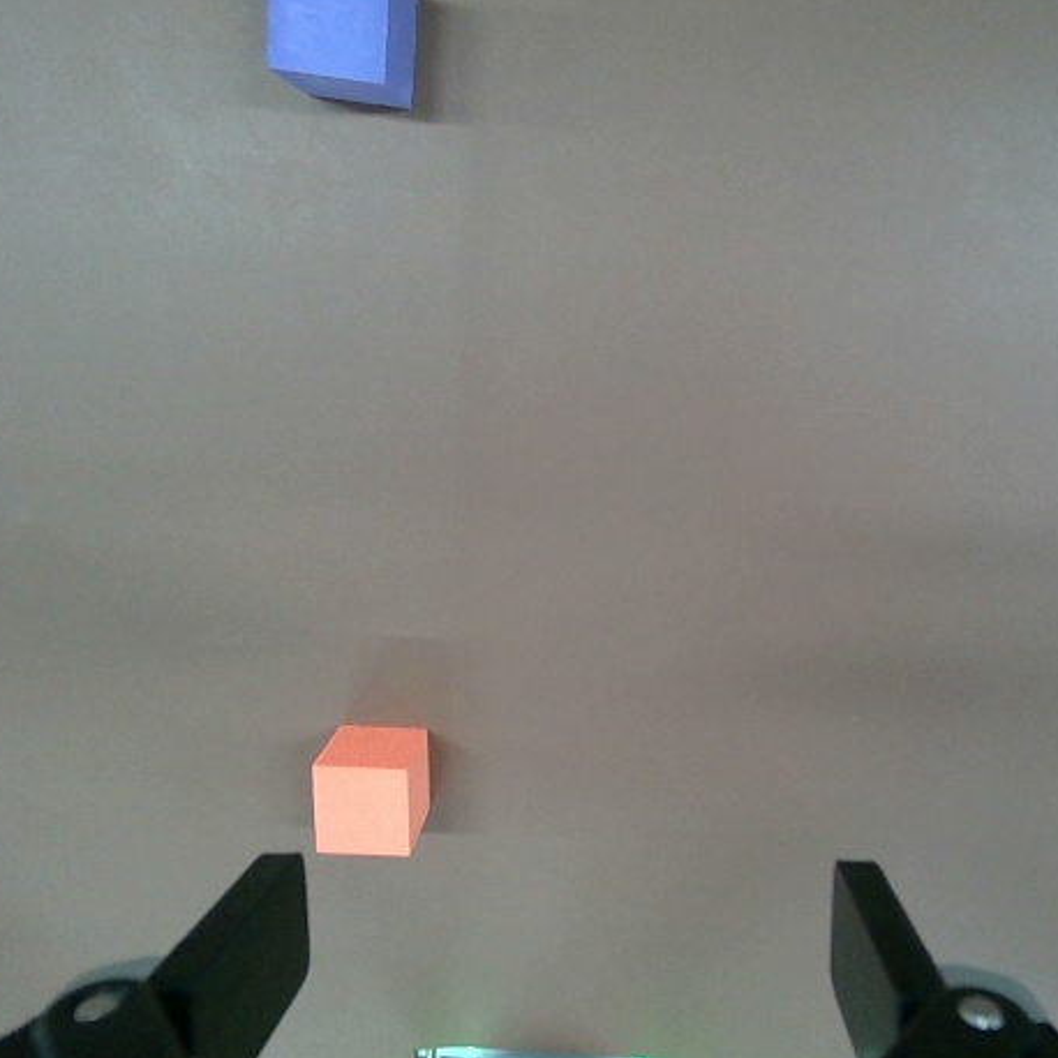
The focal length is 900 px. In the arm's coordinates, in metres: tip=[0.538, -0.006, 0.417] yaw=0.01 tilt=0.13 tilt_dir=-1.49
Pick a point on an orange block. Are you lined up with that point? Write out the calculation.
Orange block: pixel (370, 772)
Going straight down, the gripper lands at: (605, 486)
Offset right in the image ≈ -0.150 m
Offset up in the image ≈ -0.170 m
Image right, in the arm's axes = (cos(yaw), sin(yaw)) = (cos(0.01), sin(0.01)) = (1.000, 0.010)
Image up, in the arm's axes = (-sin(yaw), cos(yaw)) = (-0.010, 1.000)
Move = offset right × image right + offset up × image up = -0.150 × (1.000, 0.010) + (-0.170) × (-0.010, 1.000) = (-0.148, -0.172) m
Goal = tip + move = (0.538, -0.006) + (-0.148, -0.172) = (0.390, -0.178) m
Length of the move = √((-0.148)² + (-0.172)²) = 0.227 m
Lined up (within 0.02 m)? 0.227 ≥ 0.02, so no
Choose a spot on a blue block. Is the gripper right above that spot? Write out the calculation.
Blue block: pixel (340, 45)
Going straight down, the gripper lands at: (605, 486)
Offset right in the image ≈ -0.129 m
Offset up in the image ≈ 0.238 m
Image right, in the arm's axes = (cos(yaw), sin(yaw)) = (cos(0.01), sin(0.01)) = (1.000, 0.010)
Image up, in the arm's axes = (-sin(yaw), cos(yaw)) = (-0.010, 1.000)
Move = offset right × image right + offset up × image up = -0.129 × (1.000, 0.010) + 0.238 × (-0.010, 1.000) = (-0.131, 0.237) m
Goal = tip + move = (0.538, -0.006) + (-0.131, 0.237) = (0.407, 0.231) m
Length of the move = √((-0.131)² + 0.237²) = 0.271 m
Lined up (within 0.02 m)? 0.271 ≥ 0.02, so no
